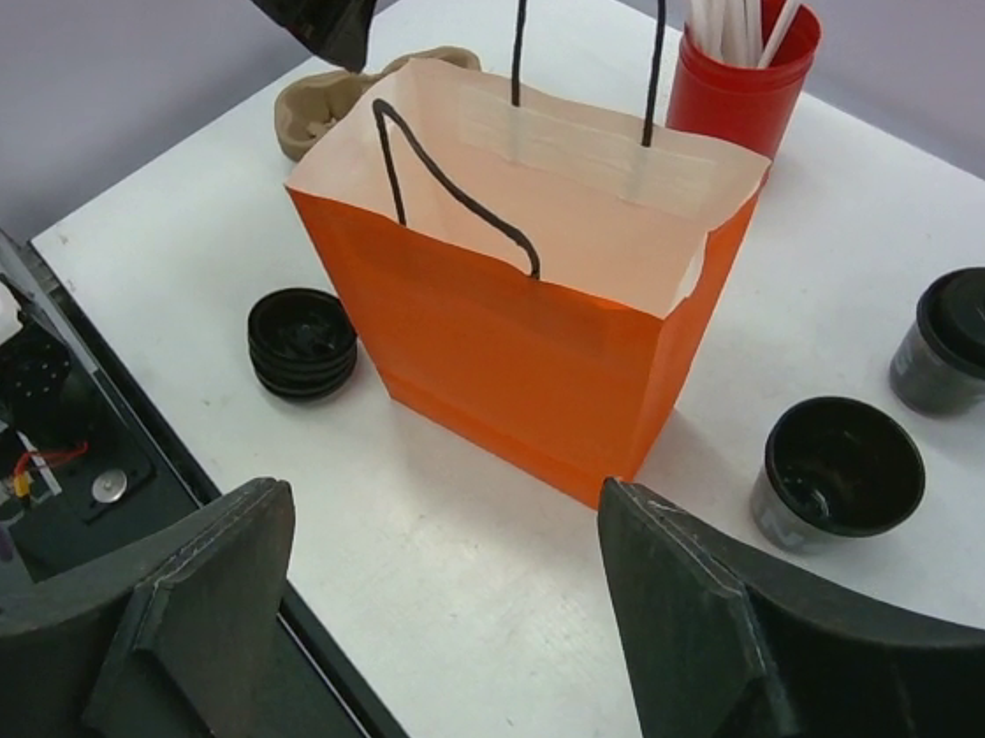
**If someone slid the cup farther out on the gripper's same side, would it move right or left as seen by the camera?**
right

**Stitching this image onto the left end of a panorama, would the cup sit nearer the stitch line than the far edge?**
yes

